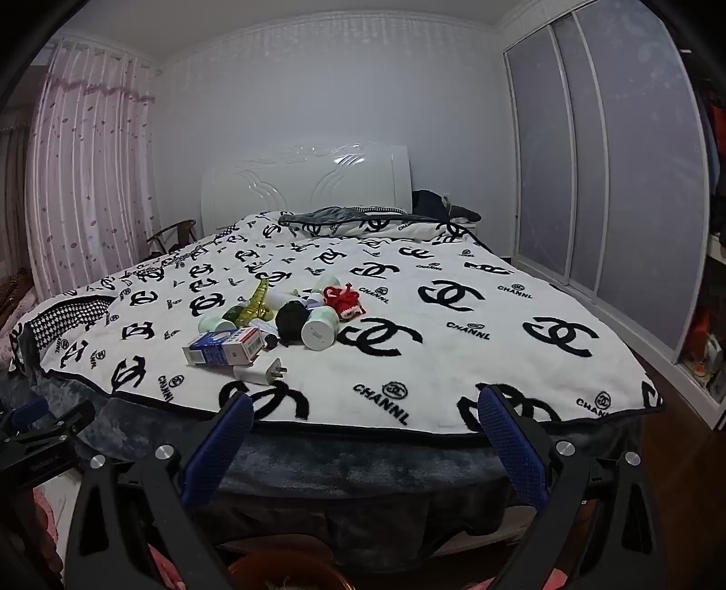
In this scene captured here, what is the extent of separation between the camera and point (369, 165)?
6.468 feet

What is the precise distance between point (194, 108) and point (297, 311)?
2.67 m

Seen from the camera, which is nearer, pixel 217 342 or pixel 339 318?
pixel 217 342

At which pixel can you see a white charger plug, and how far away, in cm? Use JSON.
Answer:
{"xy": [261, 373], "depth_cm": 31.3}

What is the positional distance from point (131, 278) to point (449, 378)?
1074 mm

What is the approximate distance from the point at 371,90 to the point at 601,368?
8.129 feet

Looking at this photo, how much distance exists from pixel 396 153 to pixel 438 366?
2.13 m

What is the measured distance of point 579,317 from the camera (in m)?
0.36

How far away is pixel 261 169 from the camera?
1.95 m

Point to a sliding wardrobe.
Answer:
[613,191]

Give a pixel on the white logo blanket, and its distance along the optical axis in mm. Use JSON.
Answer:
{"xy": [454, 354], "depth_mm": 332}

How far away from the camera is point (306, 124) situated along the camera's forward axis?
186.8 cm

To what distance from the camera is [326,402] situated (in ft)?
0.91

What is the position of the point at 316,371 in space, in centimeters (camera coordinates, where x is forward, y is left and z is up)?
(32.8, 6.0, -6.7)

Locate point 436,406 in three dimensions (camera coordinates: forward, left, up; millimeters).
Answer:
(270, -73, -93)

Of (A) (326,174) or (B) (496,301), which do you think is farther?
(A) (326,174)

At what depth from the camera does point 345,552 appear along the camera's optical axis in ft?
0.80

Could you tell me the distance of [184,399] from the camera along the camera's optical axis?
0.28 meters

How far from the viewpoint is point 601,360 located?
0.910 feet

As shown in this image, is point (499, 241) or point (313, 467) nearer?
point (313, 467)

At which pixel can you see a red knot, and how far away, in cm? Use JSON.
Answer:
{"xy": [345, 301], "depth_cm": 45.3}

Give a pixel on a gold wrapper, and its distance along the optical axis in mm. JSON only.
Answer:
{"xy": [257, 302], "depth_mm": 471}
